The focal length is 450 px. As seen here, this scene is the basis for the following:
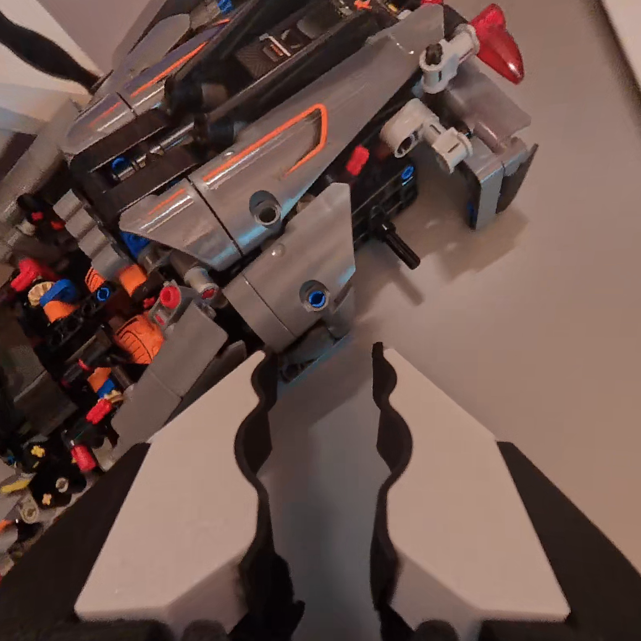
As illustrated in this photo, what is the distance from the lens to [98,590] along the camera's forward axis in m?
0.059

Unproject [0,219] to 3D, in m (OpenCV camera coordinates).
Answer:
(-0.113, -0.033, 0.166)

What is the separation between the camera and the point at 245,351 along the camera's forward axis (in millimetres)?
132

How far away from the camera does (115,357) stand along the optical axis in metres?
0.147

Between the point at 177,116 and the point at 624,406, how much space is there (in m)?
0.163

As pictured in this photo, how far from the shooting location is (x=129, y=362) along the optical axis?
0.482 feet

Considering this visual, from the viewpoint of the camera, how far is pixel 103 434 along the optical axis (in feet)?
0.464

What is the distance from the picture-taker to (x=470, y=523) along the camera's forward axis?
0.070 m

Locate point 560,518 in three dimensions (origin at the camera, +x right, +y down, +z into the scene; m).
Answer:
(0.041, 0.034, 0.071)

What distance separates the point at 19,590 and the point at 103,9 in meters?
0.270

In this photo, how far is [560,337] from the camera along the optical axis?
0.493 ft

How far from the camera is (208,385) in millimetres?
129

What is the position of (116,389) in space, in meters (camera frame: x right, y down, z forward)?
(-0.066, 0.024, 0.143)

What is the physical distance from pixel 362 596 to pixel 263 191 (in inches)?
5.28

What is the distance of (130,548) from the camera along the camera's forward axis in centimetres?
6.5

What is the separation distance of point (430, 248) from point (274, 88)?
2.95 inches
